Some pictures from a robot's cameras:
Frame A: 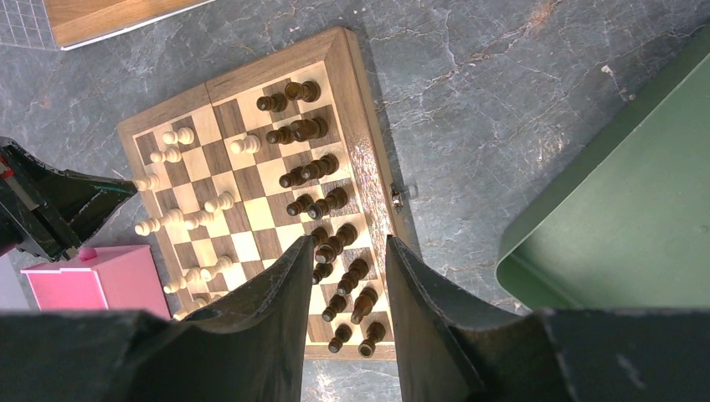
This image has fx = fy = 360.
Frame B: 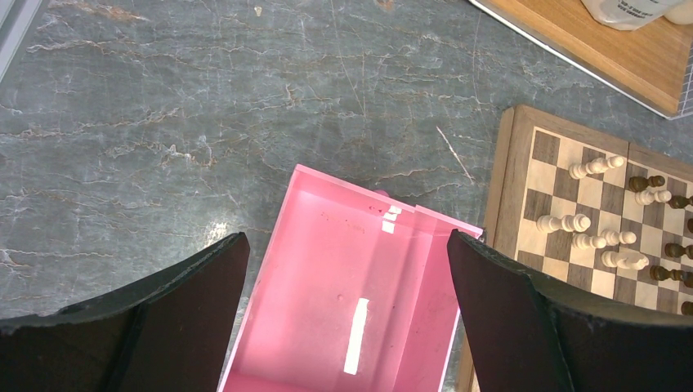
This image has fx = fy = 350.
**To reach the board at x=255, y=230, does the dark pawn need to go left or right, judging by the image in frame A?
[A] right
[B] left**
B

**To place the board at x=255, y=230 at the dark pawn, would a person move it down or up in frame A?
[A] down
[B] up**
A

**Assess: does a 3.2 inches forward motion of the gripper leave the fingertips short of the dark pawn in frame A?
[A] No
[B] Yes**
A

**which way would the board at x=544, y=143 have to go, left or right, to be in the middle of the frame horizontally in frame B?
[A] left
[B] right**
A

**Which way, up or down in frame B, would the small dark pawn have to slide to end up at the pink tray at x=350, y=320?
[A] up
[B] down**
B

